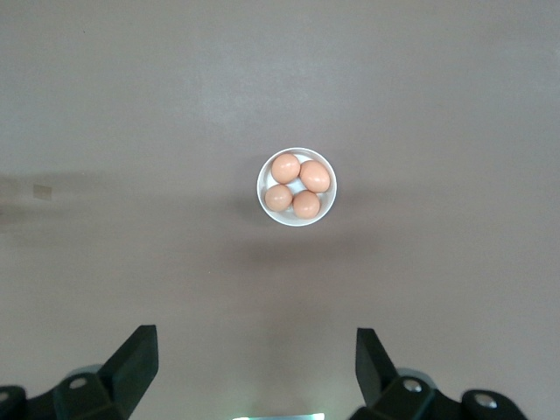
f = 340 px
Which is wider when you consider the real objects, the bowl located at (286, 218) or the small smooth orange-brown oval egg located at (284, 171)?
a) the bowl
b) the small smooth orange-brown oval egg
a
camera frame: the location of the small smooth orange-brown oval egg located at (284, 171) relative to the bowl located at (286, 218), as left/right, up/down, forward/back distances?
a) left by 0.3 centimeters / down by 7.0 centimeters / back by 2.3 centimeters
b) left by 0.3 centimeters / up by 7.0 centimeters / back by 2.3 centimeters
b
